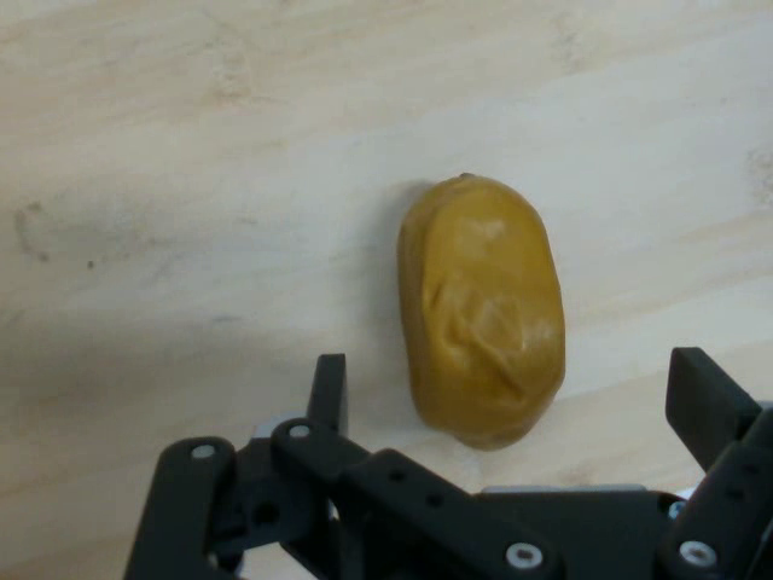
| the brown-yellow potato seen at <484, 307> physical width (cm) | 5 |
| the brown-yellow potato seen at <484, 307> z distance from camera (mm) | 204 |
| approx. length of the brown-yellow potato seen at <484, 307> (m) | 0.08 |
